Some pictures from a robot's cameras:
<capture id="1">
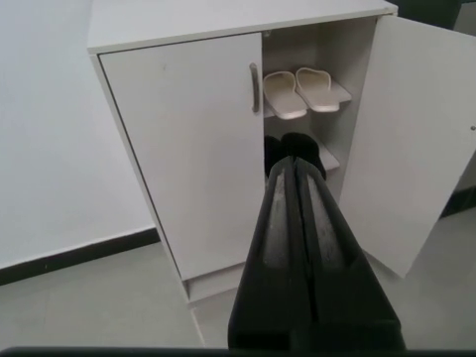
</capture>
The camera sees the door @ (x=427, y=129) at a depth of 51.2 cm.
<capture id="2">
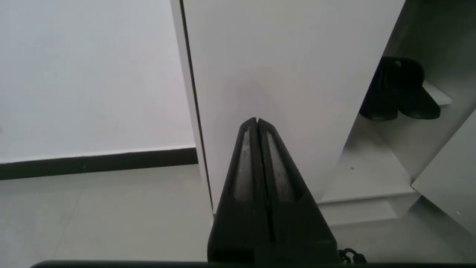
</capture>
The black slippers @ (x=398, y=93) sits 39.5 cm from the camera.
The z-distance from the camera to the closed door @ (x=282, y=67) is 25.0 cm.
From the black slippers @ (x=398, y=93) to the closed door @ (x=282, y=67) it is 26.1 cm.
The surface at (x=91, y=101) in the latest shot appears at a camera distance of 53.2 cm.
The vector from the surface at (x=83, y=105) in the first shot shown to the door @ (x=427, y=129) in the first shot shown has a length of 65.2 cm.
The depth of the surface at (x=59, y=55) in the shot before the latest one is 62.0 cm.
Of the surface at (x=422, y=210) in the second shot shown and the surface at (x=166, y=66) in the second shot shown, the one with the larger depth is the surface at (x=422, y=210) in the second shot shown.
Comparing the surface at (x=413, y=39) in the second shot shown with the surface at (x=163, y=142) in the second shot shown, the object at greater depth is the surface at (x=163, y=142) in the second shot shown.
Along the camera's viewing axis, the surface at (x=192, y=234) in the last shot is 55.0 cm out.
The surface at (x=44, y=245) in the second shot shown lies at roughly 54.0 cm from the camera.
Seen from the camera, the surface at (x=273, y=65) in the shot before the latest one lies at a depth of 74.3 cm.
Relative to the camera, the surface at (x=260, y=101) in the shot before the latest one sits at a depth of 50.8 cm.
